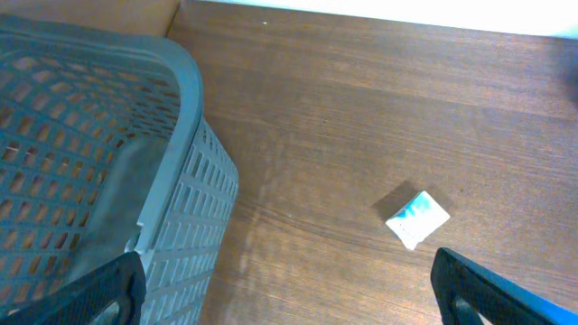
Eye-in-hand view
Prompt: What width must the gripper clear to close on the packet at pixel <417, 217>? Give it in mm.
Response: 53 mm

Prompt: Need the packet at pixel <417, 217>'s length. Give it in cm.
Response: 7.6 cm

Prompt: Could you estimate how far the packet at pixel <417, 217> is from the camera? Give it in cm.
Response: 42.1 cm

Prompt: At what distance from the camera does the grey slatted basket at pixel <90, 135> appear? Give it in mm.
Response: 460 mm

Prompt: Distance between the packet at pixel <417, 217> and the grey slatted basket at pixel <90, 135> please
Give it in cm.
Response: 51.5 cm

